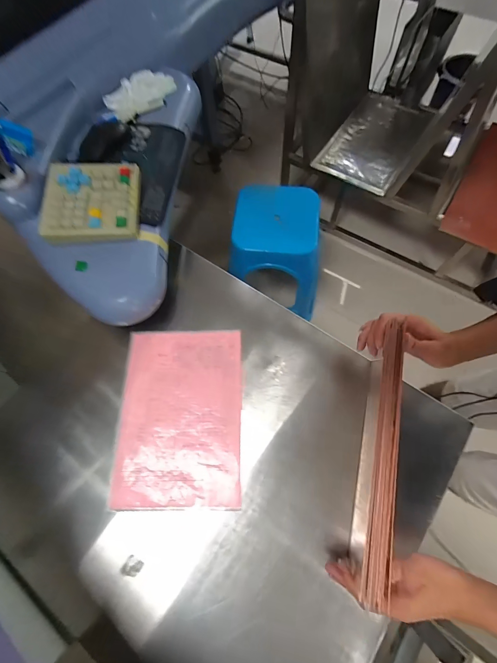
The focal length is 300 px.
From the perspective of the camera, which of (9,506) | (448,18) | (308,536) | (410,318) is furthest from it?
(448,18)

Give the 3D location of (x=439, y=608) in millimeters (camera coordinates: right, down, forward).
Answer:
(207, 300, 323)

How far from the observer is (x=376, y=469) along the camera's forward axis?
0.343 metres

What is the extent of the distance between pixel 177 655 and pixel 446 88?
2.346 metres

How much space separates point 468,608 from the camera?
0.316 meters

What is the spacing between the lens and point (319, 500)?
1.570 feet

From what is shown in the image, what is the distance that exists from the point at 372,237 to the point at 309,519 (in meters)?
1.225

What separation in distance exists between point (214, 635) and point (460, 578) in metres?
0.334

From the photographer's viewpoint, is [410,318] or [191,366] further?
[191,366]

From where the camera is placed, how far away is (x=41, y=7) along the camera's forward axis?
0.881 meters

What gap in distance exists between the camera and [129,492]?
1.576ft

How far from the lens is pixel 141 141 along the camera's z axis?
610 millimetres

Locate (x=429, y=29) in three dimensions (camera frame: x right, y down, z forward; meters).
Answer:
(0.705, -1.179, 1.162)

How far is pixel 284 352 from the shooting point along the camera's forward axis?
0.562 m

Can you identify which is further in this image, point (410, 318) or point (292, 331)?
point (292, 331)

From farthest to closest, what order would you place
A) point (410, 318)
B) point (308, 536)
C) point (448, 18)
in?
point (448, 18), point (308, 536), point (410, 318)

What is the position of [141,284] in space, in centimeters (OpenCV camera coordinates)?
(-18.9, -8.3, 52.3)

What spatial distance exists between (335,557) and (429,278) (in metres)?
1.195

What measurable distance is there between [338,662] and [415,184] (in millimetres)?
1562

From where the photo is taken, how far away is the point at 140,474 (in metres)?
0.490

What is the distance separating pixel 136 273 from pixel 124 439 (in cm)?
28.8

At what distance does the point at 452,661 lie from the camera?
403 mm
